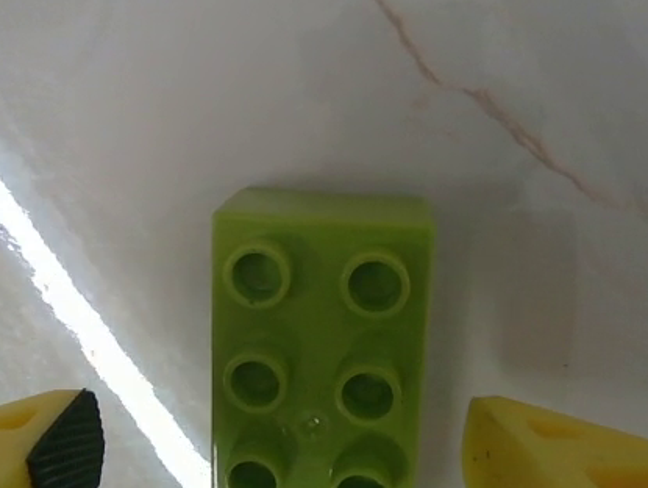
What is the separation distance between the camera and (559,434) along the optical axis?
0.082m

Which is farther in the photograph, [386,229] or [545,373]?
[545,373]

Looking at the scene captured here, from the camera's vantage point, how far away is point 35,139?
0.105m

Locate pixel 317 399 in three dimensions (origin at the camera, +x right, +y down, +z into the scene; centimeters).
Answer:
(-0.1, 2.3, 9.3)

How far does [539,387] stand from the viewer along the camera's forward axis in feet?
0.357

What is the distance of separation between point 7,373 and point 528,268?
10.0cm

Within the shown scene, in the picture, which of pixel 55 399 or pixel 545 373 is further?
pixel 545 373

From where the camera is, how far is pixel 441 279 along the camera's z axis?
105 mm

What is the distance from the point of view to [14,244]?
0.111 meters

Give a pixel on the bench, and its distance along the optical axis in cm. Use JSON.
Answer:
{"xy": [242, 13], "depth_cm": 9.6}

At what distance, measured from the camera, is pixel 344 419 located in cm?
9.4

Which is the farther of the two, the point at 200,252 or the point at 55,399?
the point at 200,252

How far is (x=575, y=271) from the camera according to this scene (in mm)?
103

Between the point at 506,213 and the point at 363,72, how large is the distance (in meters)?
0.032

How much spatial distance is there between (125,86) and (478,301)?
0.070 meters

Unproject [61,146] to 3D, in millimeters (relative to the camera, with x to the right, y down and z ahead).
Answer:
(-47, -17, 105)

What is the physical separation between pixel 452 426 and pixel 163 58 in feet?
0.266

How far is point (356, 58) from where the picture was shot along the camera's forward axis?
0.097 metres

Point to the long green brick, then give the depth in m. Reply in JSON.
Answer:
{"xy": [317, 358], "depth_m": 0.092}
